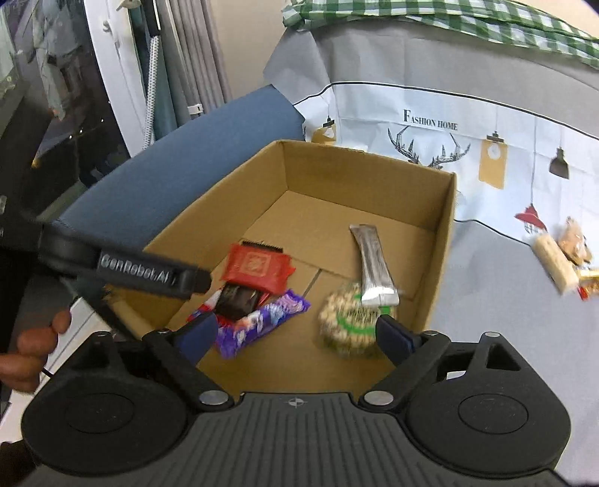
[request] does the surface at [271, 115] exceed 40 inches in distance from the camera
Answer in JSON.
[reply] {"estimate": false}
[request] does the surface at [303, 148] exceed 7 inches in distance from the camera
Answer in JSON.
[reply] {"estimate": true}
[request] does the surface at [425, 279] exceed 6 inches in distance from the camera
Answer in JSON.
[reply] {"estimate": true}
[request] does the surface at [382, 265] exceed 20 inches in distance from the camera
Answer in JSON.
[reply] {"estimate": false}
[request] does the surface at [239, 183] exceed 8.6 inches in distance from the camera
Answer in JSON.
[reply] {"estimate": true}
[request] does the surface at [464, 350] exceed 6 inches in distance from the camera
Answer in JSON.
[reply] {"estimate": false}
